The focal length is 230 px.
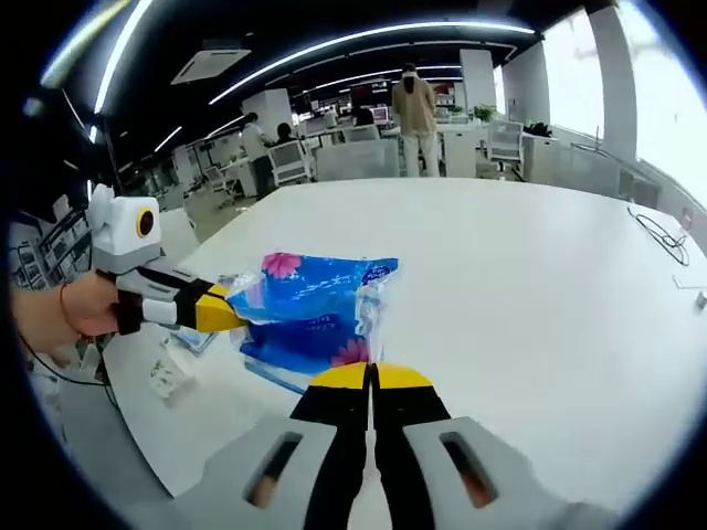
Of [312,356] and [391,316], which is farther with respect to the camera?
[391,316]

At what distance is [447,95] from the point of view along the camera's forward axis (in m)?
4.37

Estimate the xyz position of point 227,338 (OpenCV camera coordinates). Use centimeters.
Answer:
(-26.3, 15.5, 36.3)

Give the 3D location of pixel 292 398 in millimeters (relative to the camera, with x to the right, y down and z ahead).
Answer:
(-101, 192, 263)

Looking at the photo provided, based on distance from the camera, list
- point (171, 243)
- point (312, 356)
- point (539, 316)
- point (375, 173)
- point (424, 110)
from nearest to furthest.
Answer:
point (312, 356) < point (539, 316) < point (375, 173) < point (171, 243) < point (424, 110)

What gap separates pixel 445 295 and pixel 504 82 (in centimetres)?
637.9

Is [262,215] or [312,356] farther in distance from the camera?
[262,215]

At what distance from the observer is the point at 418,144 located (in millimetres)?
2403

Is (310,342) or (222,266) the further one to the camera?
(222,266)

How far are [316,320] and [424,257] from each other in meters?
0.36

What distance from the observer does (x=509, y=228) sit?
50.9 cm

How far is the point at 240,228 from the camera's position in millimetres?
807

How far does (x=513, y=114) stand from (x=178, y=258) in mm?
6784

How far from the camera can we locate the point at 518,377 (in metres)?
0.23

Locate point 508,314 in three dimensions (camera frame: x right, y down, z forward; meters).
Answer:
(0.227, 0.092, 0.314)

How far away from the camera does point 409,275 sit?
0.43m

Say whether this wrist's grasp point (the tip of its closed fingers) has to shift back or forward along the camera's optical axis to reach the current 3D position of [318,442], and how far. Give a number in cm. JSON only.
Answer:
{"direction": "back", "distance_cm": 7.9}

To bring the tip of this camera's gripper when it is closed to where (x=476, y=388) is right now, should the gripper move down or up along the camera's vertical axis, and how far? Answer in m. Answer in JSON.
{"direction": "down", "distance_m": 0.109}

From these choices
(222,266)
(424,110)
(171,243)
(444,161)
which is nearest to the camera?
(222,266)

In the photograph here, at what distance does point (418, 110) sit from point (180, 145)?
529.5cm

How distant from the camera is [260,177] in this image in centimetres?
341.3

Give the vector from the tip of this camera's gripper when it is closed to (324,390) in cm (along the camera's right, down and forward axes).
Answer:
(-2.8, -0.3, -4.8)

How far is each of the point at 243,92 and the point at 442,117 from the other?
4.58 meters

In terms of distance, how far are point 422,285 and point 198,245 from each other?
232.4 cm

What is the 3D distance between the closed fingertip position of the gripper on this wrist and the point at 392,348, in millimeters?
201

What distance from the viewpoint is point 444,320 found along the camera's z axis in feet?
1.09

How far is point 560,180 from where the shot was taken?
7.201 feet
